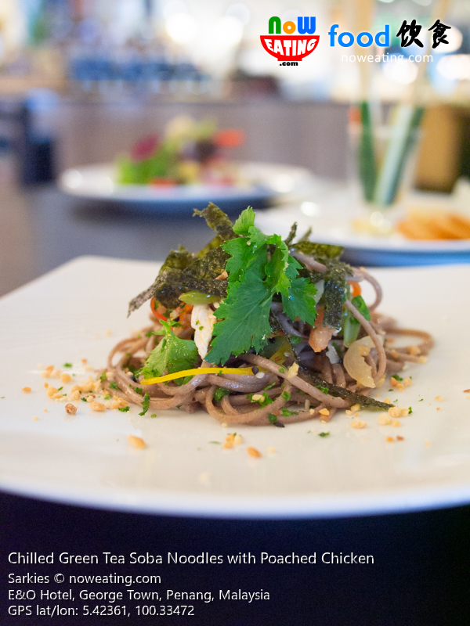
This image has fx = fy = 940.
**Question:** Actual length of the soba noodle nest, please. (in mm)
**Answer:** 145

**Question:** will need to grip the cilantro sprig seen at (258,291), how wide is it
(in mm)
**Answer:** 37

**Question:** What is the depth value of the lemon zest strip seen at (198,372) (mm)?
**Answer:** 404

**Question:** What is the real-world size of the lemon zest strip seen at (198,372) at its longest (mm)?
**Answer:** 49

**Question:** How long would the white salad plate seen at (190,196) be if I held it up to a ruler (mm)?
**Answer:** 224

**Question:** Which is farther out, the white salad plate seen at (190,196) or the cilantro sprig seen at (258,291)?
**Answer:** white salad plate

